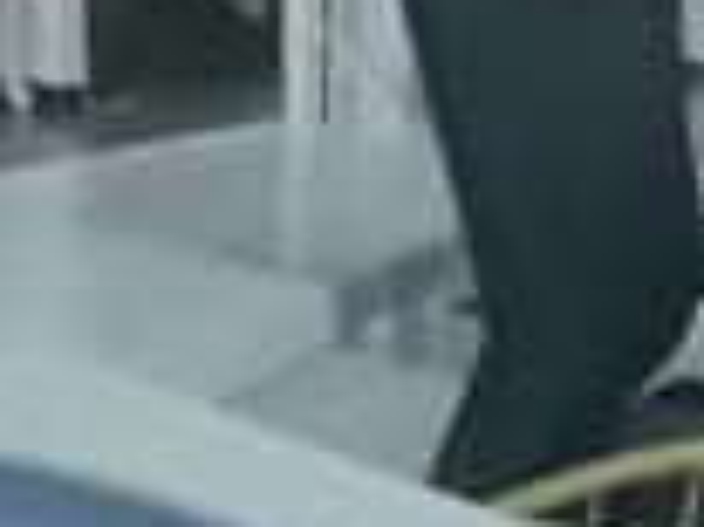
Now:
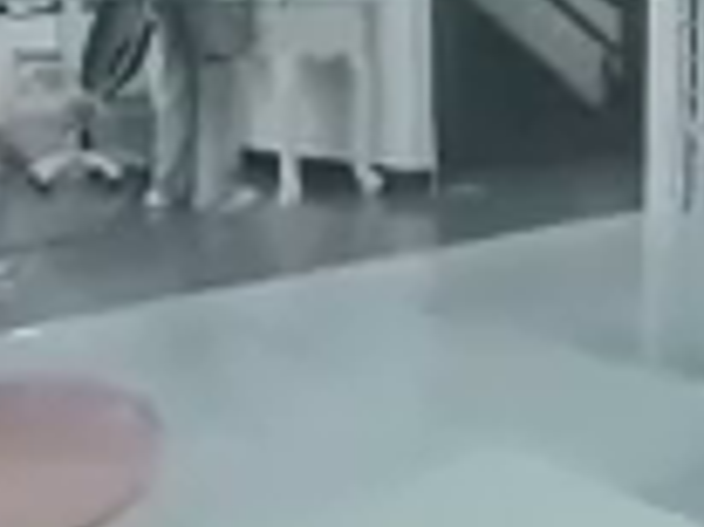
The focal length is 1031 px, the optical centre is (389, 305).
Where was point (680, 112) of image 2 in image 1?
[315, 21]
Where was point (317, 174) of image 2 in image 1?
out of view
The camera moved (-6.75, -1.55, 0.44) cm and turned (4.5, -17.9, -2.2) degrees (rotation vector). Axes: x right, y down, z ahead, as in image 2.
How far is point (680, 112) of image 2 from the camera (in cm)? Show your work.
Match in image 1: (315, 21)
Lens distortion: too large to triangulate
Estimated depth ≈ 173.0 cm
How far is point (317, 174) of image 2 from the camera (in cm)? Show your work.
Match in image 1: out of view, so can't triangulate
Estimated depth ≈ 381.7 cm
